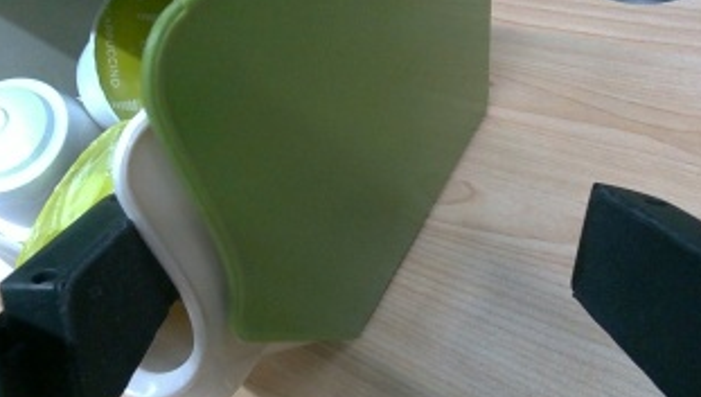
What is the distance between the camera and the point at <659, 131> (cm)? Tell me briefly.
Depth: 19.6 cm.
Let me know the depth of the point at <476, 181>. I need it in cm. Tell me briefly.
19.8 cm, roughly.
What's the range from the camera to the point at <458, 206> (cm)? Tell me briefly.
19.2 cm from the camera.
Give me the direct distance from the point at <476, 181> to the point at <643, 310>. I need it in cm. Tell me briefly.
Looks like 12.0 cm.
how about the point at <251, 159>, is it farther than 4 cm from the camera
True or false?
True
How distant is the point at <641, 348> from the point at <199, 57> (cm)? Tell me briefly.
That's roughly 8.2 cm.
